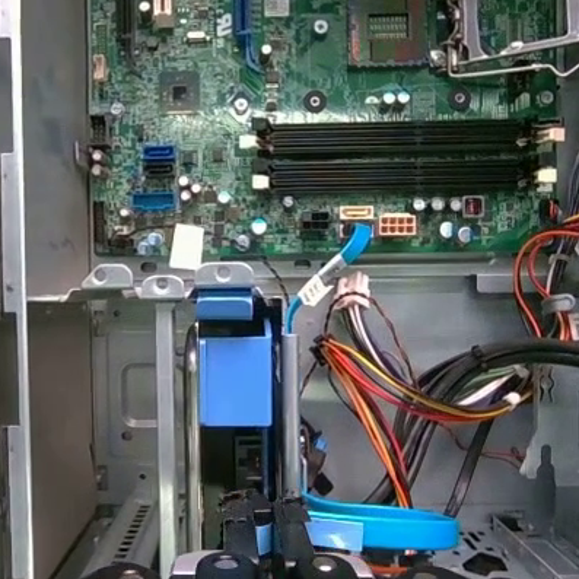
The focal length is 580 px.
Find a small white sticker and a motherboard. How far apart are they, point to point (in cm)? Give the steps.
Small white sticker: pixel (185, 255), depth: about 25.2 cm
Motherboard: pixel (280, 105), depth: about 30.6 cm
Difference in the image plane: about 9.7 cm
Depth difference = 30.6 - 25.2 = 5.4 cm
Distance = sqrt(difference in the image plane^2 + depth difference^2) = sqrt(9.7^2 + 5.4^2) = 11.1 cm
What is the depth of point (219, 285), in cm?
16.6
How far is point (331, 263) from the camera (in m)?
0.257
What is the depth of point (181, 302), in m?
0.174
